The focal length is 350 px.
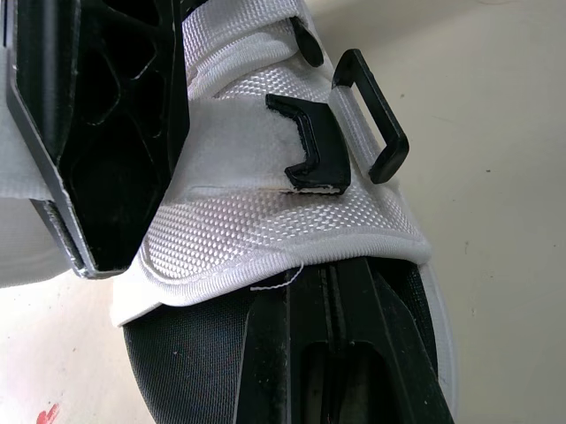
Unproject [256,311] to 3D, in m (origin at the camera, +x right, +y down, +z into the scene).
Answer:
(-0.005, 0.018, 0.065)

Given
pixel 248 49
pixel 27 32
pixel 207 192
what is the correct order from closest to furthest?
pixel 27 32 < pixel 207 192 < pixel 248 49

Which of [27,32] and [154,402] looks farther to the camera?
[154,402]

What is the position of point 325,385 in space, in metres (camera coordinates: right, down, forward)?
(0.007, 0.030, 0.060)

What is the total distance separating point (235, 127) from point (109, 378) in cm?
14.6

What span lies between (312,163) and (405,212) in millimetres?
33

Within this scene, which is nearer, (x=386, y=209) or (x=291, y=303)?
(x=291, y=303)

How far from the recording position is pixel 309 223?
0.246 ft

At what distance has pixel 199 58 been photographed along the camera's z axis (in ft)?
0.339

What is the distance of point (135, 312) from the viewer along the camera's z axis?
104mm

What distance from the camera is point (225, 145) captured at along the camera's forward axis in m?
0.076

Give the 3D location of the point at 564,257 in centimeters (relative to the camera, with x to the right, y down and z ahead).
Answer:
(8.1, 1.3, 9.9)

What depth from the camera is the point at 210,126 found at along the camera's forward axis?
0.075m

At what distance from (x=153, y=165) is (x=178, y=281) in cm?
3.9

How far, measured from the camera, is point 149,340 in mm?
108

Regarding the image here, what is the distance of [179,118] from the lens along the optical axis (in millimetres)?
64

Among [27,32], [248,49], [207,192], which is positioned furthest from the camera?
[248,49]

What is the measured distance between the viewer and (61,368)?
0.549ft

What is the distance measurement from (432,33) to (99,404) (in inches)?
9.32

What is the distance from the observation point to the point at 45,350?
165 mm

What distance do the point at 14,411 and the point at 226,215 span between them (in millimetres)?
170

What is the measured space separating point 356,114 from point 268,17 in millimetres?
41
